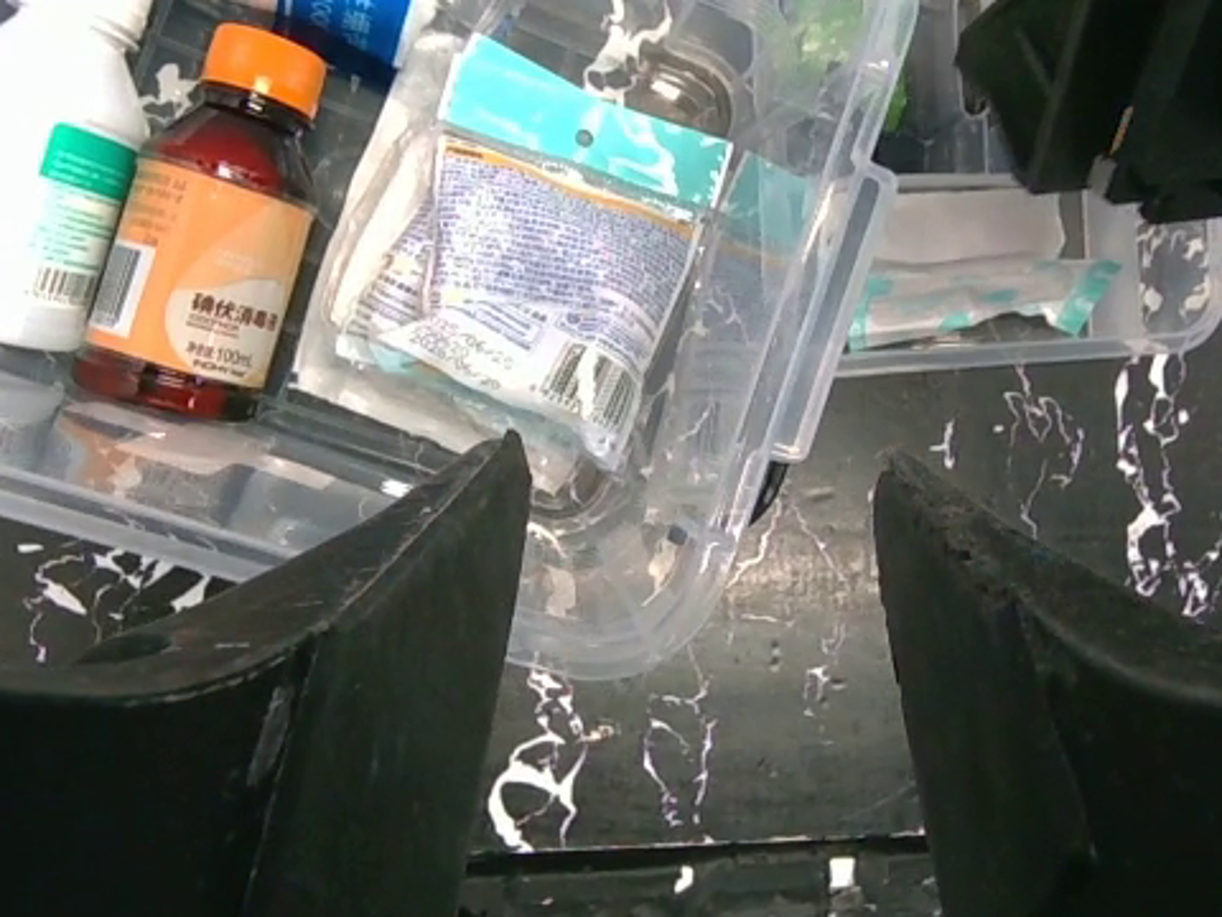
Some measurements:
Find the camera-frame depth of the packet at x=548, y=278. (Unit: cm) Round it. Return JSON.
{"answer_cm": 26}
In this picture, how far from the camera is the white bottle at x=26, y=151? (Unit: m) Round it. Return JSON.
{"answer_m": 0.23}
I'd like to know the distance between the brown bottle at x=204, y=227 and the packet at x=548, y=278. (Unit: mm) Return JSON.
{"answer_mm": 84}
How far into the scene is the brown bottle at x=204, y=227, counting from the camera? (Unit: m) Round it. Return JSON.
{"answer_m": 0.24}
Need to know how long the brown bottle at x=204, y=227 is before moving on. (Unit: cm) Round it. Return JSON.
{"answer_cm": 10}
